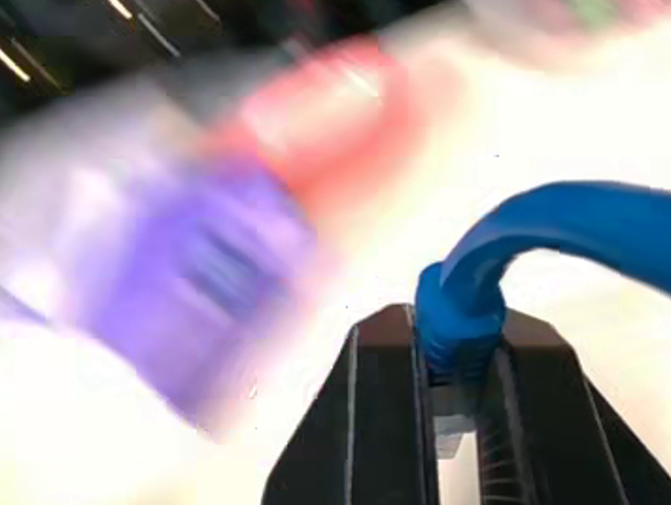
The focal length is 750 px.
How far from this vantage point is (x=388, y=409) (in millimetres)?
70

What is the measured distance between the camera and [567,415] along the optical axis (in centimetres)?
6.8

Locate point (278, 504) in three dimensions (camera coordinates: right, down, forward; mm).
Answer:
(-5, 22, 63)

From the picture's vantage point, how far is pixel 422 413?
6.9 cm

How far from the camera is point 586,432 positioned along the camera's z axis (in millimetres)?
66

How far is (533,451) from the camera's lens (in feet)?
0.209

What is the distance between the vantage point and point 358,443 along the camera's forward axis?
0.220 ft

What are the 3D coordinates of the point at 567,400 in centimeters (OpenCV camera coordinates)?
(2.2, 1.4, 6.9)

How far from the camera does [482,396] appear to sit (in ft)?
0.264

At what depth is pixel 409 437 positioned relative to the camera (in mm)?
66

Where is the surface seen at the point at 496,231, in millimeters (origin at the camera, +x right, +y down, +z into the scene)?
(14, -2, 64)

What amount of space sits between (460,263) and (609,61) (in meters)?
0.337

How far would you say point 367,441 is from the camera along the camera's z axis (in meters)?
0.067
